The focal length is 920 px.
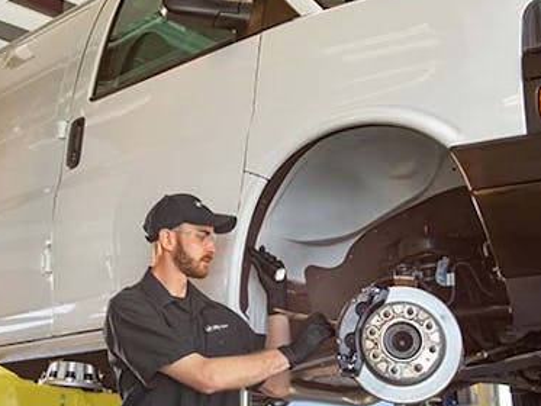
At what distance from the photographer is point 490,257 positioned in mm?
2496

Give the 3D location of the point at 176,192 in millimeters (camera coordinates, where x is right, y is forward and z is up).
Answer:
(-295, 2866, 34)

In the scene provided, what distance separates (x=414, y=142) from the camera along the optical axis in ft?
8.75

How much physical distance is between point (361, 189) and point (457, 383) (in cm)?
66

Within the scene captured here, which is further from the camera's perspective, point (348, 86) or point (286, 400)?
point (286, 400)

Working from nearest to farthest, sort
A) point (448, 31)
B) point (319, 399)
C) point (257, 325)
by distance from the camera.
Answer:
point (448, 31)
point (257, 325)
point (319, 399)

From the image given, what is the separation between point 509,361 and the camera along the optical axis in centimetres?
260

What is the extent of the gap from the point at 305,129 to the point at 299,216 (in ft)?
1.27

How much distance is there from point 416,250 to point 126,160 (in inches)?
43.3

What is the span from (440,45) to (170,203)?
87cm

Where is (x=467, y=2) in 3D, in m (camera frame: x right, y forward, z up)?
(0.49, 2.33, 0.50)

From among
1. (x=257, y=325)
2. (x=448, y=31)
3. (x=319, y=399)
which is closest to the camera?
(x=448, y=31)

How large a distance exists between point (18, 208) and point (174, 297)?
1.16 metres

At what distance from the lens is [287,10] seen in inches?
109

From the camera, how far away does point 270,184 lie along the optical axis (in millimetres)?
2645

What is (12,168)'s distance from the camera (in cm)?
373

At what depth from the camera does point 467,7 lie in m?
2.33

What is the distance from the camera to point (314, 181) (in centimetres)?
279

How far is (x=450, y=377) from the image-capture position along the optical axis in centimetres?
217

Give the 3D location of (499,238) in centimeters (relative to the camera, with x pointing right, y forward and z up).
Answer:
(54, 219, -8)

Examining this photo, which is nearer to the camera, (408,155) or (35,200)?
(408,155)

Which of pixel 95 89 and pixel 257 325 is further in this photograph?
pixel 95 89

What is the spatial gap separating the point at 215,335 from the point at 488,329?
77cm
